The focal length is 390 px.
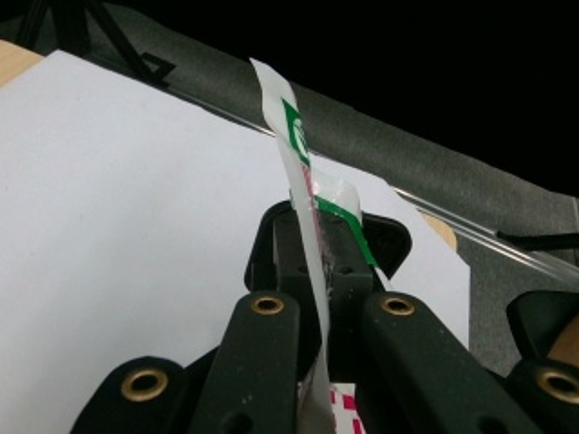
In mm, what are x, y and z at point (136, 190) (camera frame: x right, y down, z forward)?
(-140, -24, 352)

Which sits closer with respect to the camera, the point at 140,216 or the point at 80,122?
the point at 140,216

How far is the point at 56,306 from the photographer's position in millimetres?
274

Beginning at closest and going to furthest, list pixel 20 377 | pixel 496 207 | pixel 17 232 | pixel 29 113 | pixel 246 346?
pixel 246 346, pixel 20 377, pixel 17 232, pixel 29 113, pixel 496 207

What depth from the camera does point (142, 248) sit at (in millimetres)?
319

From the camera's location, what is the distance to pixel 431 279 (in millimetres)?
379

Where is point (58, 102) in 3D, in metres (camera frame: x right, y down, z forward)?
(-0.238, -0.119, 0.391)

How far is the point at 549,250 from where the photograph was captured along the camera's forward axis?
4.716 feet

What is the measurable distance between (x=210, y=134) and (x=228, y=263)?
159 mm

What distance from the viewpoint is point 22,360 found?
248 millimetres

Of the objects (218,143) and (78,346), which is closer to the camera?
(78,346)

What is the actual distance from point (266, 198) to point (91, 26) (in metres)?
1.64

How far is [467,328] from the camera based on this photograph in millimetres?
356

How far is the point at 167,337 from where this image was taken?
28.3 centimetres

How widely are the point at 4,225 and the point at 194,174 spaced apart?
164mm

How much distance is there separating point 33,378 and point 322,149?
139.3cm

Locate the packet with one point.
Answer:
(301, 181)

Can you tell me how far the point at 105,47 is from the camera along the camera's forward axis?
1546mm
